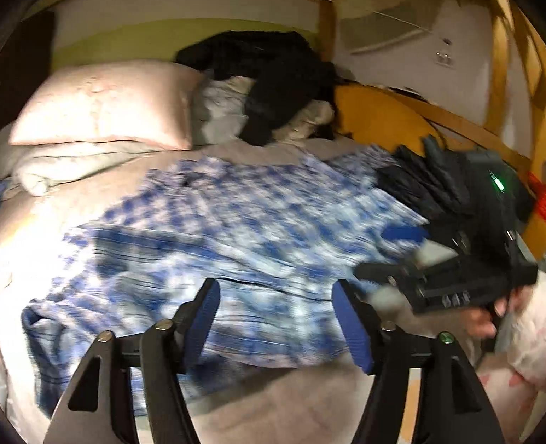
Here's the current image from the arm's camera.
<question>i need the depth for the surface at <325, 265>
Use m.</question>
<answer>0.257</answer>
<question>If you measured from the camera, would the surface at <139, 111> or the surface at <447, 244> be closer?</question>
<answer>surface at <447, 244></answer>
<question>Now determine: the surface at <366, 314> or the surface at <325, 252>, which is farther from the camera?</question>
<answer>surface at <325, 252></answer>
